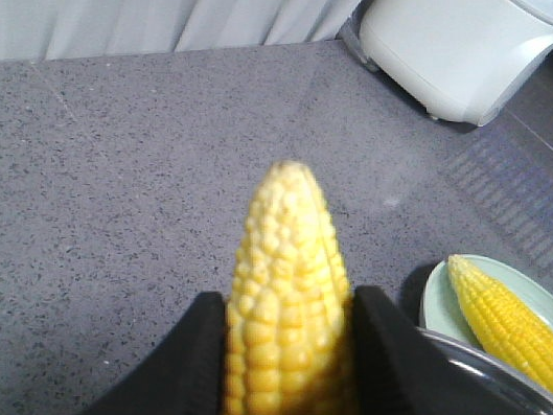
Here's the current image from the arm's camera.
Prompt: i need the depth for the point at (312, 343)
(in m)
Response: Approximately 0.101m.

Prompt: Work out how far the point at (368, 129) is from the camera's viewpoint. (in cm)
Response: I'd estimate 55.3cm.

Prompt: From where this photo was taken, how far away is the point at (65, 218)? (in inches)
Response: It's about 12.0in away.

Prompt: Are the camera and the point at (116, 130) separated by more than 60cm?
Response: nope

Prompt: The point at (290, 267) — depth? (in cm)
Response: Looks like 10.5cm.

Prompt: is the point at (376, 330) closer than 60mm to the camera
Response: nope

